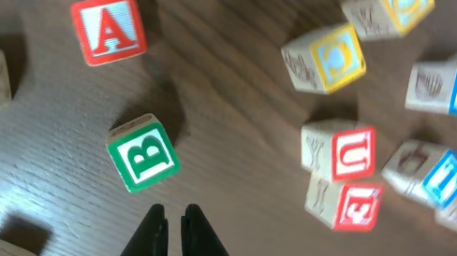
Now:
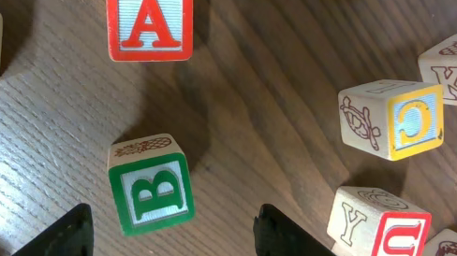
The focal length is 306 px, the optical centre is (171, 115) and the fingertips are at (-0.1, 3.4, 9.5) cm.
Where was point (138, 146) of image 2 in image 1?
[127, 126]
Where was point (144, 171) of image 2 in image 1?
[133, 141]
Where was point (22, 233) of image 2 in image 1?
[56, 214]
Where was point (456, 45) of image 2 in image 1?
out of view
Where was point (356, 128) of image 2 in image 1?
[299, 75]
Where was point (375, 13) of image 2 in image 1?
out of view
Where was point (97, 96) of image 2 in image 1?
[88, 97]
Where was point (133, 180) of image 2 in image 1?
[127, 150]
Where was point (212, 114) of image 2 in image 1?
[180, 90]
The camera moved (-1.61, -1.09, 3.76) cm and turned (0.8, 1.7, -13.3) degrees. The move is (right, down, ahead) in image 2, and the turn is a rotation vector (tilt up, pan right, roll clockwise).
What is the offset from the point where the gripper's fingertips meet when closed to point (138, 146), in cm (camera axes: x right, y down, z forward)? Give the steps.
Same point in image 1: (127, 126)
Lens distortion: small
Without the rotation = (127, 126) rotated by (-0.8, -1.7, 13.3) degrees = (116, 119)
Parallax in y = 119 - 146 = -27 px
Pixels from centre = 119 - 115 = 4 px
Depth = (focal length * move down - pixels from centre * move ahead) / parallax = (306 * (-1.09) - 4 * 3.76) / (-27) = (-333.54 - 15.04) / (-27) = -348.58 / (-27) = 12.9 cm
Right of the camera = (x - centre x) * depth / focal length = (138 - 171) * 12.9 / 306 = -1.4 cm
Down from the camera = (y - centre y) * depth / focal length = (146 - 115) * 12.9 / 306 = 1.3 cm
From the fingertips = (right, down, depth) - fingertips = (-1.4, 1.3, 12.9) - (-0.1, 3.4, 9.5) = (-1.3, -2.1, 3.4) cm
Would the fingertips close on that exact spot? no
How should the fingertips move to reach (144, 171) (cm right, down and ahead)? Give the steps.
Same point in image 1: (133, 141)
Lens distortion: small
Without the rotation = (133, 141) rotated by (-0.8, -1.7, 13.3) degrees = (118, 135)
Parallax in y = 135 - 171 = -36 px
Pixels from centre = 135 - 115 = 20 px
Depth = (focal length * move down - pixels from centre * move ahead) / parallax = (306 * (-1.09) - 20 * 3.76) / (-36) = (-333.54 - 75.2) / (-36) = -408.74 / (-36) = 11.4 cm
Right of the camera = (x - centre x) * depth / focal length = (144 - 171) * 11.4 / 306 = -1.0 cm
Down from the camera = (y - centre y) * depth / focal length = (171 - 115) * 11.4 / 306 = 2.1 cm
From the fingertips = (right, down, depth) - fingertips = (-1.0, 2.1, 11.4) - (-0.1, 3.4, 9.5) = (-0.9, -1.3, 1.9) cm
Would the fingertips close on that exact spot? no
